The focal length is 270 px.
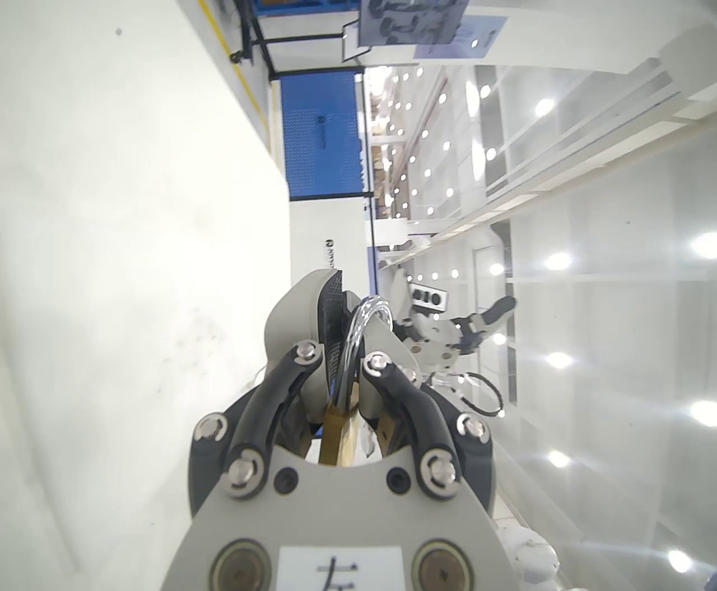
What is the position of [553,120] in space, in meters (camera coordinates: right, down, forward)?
(4.150, -3.559, 5.083)

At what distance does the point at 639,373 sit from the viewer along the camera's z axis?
4.62 meters

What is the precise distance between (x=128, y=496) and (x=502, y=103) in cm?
825.7

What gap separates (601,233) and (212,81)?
7536 mm

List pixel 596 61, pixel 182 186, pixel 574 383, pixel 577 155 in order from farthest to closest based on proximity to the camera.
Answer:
1. pixel 574 383
2. pixel 577 155
3. pixel 596 61
4. pixel 182 186

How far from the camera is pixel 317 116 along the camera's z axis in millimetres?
3118

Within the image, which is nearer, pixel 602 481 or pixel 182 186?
pixel 182 186

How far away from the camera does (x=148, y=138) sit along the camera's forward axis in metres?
0.20

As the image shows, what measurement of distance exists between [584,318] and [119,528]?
7.57m

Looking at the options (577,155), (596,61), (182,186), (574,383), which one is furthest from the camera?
(574,383)

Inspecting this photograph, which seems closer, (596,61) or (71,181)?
(71,181)

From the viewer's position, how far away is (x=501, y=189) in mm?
6239

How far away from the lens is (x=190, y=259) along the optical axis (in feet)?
0.84

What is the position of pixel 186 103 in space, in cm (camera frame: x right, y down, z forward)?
(-15.8, -18.7, 24.8)

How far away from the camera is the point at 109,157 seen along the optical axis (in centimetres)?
16.2

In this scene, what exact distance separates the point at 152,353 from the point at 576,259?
7.68 m

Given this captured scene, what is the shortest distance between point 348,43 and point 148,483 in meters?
3.22

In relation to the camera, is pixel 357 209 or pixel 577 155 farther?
pixel 577 155

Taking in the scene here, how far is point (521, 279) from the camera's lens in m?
6.83

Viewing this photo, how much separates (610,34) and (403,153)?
5.62 metres

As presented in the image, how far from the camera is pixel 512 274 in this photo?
278.85 inches

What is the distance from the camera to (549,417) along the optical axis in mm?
6043

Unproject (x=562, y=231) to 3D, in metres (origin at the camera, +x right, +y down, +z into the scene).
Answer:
(4.976, -1.480, 5.984)
